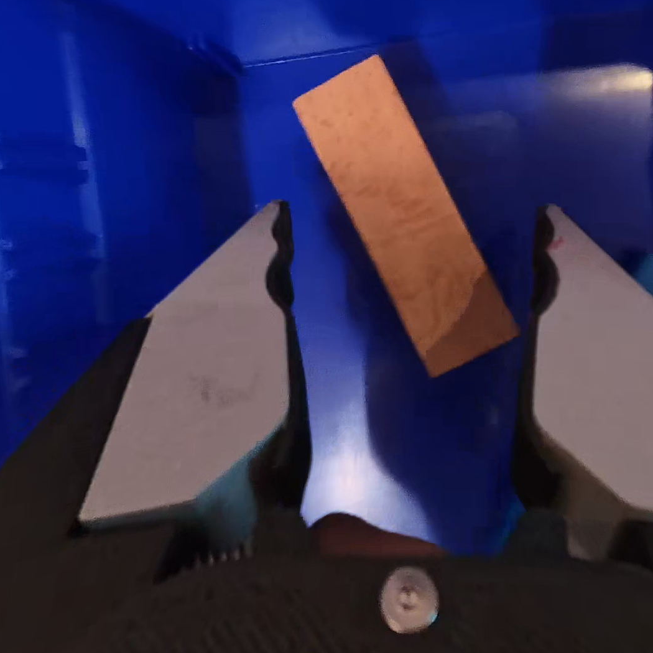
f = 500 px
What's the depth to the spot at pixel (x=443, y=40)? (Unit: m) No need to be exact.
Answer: About 0.15 meters from the camera.
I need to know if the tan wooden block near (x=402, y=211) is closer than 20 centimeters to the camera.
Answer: Yes.
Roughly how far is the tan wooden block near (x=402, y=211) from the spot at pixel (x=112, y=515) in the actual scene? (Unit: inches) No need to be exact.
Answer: That's roughly 4 inches.
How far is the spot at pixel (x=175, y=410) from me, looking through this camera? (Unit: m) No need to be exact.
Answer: Around 0.08 meters.
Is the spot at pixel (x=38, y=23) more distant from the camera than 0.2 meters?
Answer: No.
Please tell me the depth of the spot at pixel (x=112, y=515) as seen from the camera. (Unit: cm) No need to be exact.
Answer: Roughly 7 centimeters from the viewpoint.
